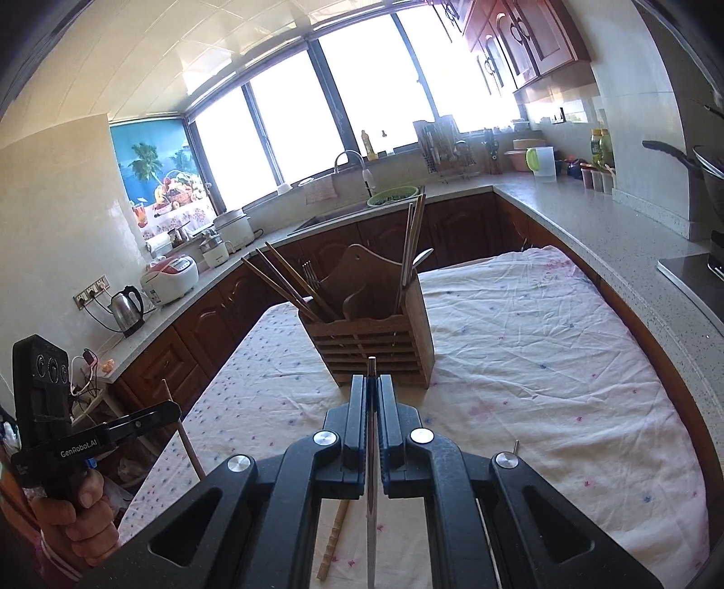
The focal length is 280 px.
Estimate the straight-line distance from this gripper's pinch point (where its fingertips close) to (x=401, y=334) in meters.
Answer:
0.195

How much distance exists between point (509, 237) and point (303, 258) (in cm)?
109.9

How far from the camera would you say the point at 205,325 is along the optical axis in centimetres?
122.0

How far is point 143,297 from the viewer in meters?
1.256

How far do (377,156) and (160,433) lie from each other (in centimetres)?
200.4

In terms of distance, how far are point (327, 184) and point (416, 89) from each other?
38.47 inches

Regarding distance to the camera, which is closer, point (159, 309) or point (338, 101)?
point (159, 309)

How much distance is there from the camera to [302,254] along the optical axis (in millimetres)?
1545

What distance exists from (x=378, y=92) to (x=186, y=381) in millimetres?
2161

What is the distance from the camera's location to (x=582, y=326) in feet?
1.074

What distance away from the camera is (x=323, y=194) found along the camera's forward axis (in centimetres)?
185.2

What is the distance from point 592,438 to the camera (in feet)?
0.639

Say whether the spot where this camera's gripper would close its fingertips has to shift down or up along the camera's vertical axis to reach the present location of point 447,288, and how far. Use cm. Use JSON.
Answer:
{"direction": "up", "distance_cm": 8.3}

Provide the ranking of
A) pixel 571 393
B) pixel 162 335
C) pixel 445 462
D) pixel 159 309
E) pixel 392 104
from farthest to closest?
pixel 392 104 → pixel 159 309 → pixel 162 335 → pixel 571 393 → pixel 445 462

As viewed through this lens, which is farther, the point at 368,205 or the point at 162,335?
the point at 368,205

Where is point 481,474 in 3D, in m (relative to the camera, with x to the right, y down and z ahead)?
(0.033, 0.047, 0.066)

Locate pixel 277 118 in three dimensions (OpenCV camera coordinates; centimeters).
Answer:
(-73.0, -155.0, 177.6)

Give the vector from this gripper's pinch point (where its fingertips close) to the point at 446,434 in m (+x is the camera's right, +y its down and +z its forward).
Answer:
(0.087, 0.102, 0.153)

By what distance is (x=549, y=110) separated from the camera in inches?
42.08

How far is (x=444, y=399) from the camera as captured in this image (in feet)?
1.075

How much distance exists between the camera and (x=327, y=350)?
1.233 feet

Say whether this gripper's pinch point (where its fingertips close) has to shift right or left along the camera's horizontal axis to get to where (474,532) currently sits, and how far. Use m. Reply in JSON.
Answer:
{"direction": "right", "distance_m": 0.022}

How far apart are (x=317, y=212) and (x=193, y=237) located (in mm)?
986

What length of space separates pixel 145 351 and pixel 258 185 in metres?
1.751

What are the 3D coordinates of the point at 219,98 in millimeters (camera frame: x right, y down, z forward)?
(-1296, -1854, 1640)

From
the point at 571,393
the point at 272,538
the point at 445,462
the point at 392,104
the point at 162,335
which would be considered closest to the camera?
the point at 272,538

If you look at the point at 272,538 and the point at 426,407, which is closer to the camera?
the point at 272,538
